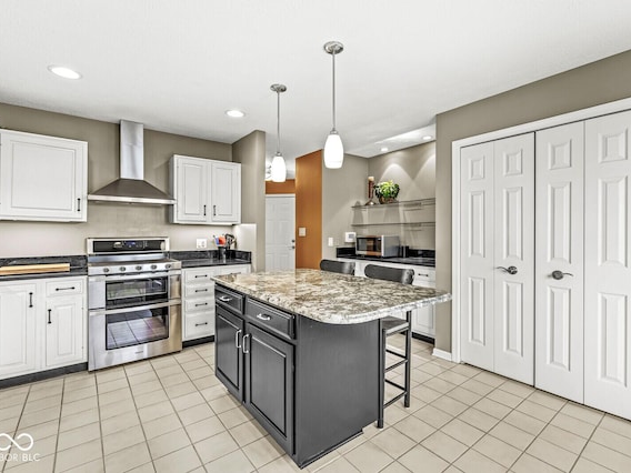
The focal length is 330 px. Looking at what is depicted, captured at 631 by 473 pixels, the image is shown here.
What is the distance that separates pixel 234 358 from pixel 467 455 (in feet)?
5.12

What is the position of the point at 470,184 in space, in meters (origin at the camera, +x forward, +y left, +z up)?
(3.06, -1.46, 0.48)

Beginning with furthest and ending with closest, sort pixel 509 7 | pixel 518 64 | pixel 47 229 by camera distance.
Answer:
pixel 47 229 → pixel 518 64 → pixel 509 7

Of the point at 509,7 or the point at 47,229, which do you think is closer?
the point at 509,7

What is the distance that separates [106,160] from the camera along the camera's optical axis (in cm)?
376

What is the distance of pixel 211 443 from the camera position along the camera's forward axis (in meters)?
2.04

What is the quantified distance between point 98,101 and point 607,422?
478cm

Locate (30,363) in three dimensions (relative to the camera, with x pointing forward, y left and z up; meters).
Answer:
(2.91, 2.39, -1.07)

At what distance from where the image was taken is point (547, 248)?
2539mm

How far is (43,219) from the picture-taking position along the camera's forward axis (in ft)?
10.6

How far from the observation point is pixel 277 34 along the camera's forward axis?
81.3 inches

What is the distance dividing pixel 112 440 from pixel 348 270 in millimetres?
1975

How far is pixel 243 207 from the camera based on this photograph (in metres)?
4.34

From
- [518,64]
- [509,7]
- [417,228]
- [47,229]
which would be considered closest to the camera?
[509,7]

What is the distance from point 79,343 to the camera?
311 cm

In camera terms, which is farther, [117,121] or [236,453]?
[117,121]

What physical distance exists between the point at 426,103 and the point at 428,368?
2.49 m

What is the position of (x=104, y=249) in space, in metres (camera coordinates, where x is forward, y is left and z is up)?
(3.73, 2.28, -0.14)

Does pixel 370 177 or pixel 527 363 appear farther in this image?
pixel 370 177

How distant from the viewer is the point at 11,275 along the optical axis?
286cm

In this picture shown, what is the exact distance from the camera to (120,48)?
2.25 m

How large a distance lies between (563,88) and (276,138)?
10.0 ft

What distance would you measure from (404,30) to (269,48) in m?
0.87
